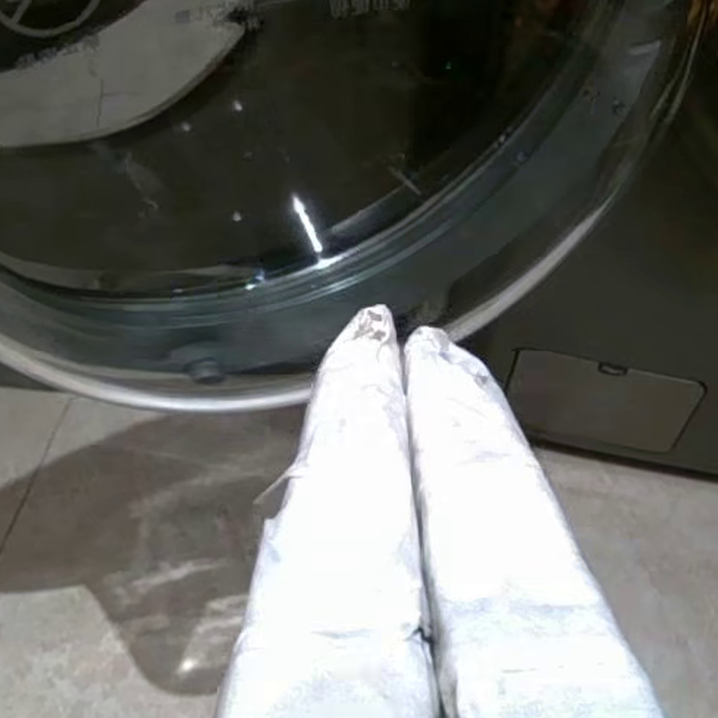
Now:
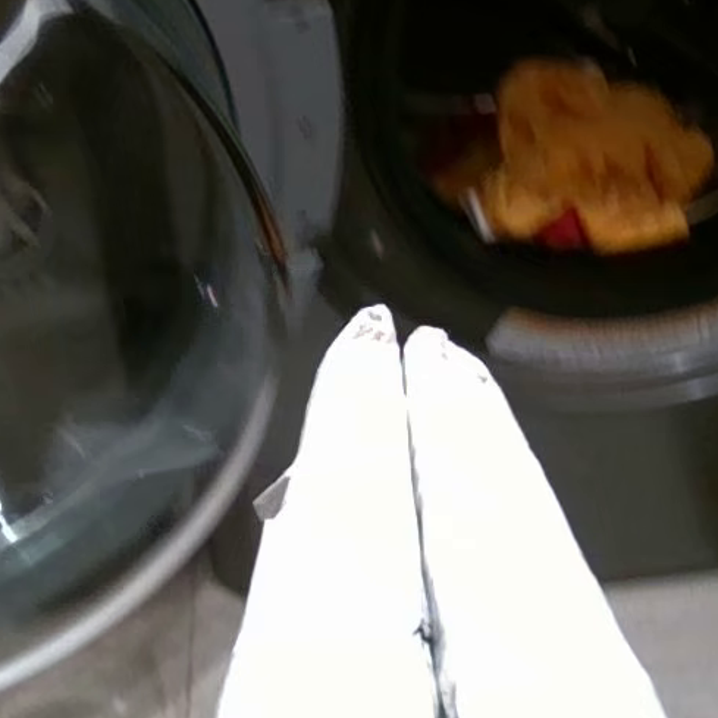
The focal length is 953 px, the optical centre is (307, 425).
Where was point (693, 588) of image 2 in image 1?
out of view
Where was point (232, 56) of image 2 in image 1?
out of view
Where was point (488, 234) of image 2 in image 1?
out of view
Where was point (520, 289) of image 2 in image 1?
out of view
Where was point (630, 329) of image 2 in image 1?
out of view
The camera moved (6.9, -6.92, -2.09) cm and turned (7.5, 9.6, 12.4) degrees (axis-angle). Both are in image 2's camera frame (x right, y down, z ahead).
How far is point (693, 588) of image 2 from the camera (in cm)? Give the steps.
Same point in image 1: out of view, so can't triangulate
Depth ≈ 99.3 cm
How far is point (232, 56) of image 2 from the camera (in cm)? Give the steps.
Same point in image 1: out of view, so can't triangulate
Depth ≈ 46.4 cm
